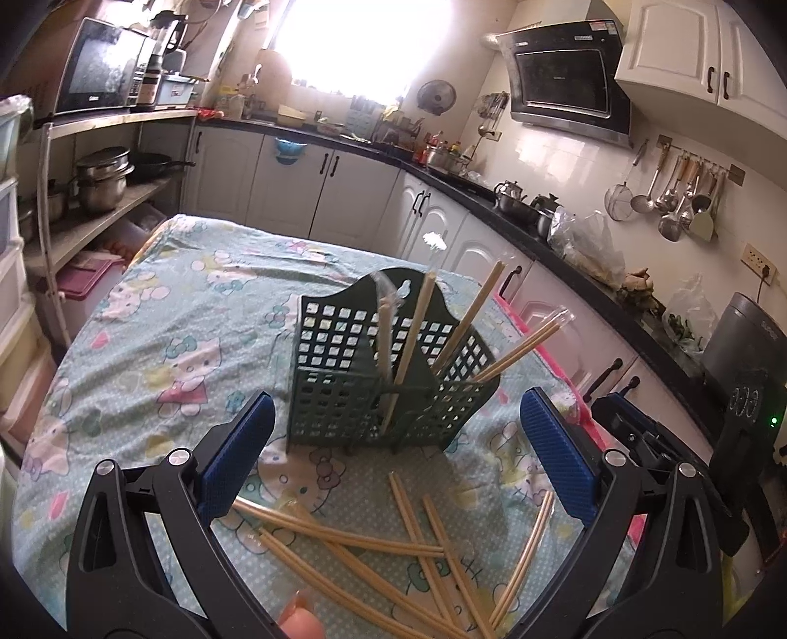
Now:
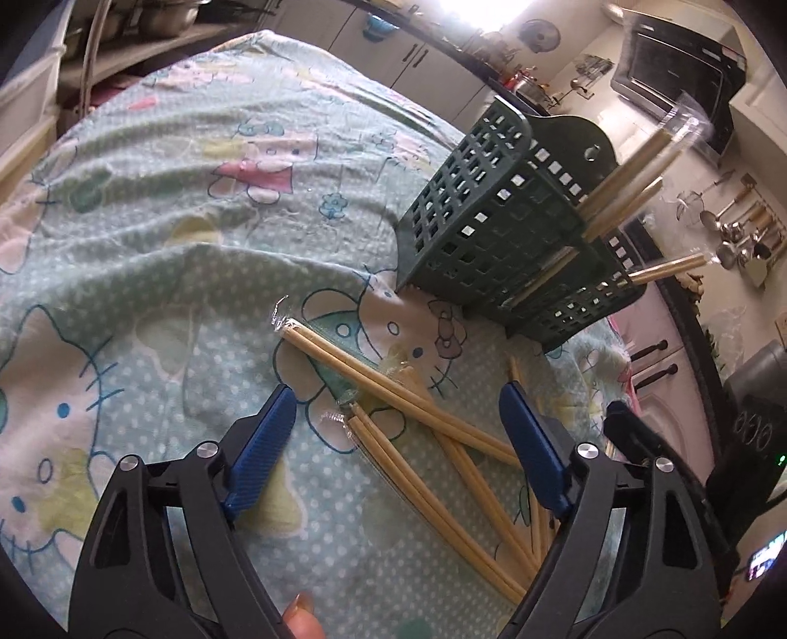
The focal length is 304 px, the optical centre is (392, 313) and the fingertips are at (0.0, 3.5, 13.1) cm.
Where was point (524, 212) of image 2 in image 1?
[330, 390]
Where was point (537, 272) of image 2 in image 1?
[375, 414]
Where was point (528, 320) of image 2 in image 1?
[401, 439]
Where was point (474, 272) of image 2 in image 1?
[328, 428]
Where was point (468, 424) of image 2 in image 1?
[340, 531]
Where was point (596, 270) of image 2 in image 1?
[428, 394]
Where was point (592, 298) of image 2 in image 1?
[446, 407]
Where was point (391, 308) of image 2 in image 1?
[278, 467]
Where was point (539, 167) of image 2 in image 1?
[363, 325]
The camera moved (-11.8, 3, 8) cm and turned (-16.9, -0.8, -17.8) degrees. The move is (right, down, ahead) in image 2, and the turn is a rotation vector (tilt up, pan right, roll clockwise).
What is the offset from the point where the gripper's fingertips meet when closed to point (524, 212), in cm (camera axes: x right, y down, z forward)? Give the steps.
In image 1: (330, 390)
Lens distortion: too large to triangulate
Estimated depth ≈ 14.2 cm
Right of the camera ≈ 6.9 cm
Down from the camera ≈ -5.3 cm
Offset = (right, down, depth) - fingertips = (6.9, -5.3, 14.2) - (0.0, 3.5, 13.1) = (6.9, -8.8, 1.1) cm
Would closing now pinch that exact spot? no
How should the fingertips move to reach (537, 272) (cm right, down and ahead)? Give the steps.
In image 1: (375, 414)
Lens distortion: too large to triangulate
Estimated depth ≈ 17.9 cm
Right of the camera ≈ 9.4 cm
Down from the camera ≈ -2.7 cm
Offset = (right, down, depth) - fingertips = (9.4, -2.7, 17.9) - (0.0, 3.5, 13.1) = (9.4, -6.2, 4.8) cm
Would closing now pinch that exact spot? no
